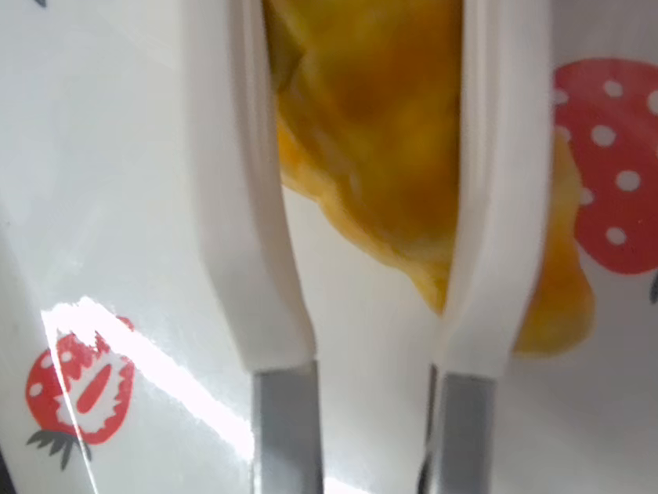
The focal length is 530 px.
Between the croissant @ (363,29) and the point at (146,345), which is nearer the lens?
croissant @ (363,29)

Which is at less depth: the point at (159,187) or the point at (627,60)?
point at (627,60)

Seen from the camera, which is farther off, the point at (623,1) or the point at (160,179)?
point at (160,179)

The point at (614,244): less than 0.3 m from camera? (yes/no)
Yes.

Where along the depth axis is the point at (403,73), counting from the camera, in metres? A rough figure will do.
0.09

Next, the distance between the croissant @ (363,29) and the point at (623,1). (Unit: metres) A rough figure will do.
0.08

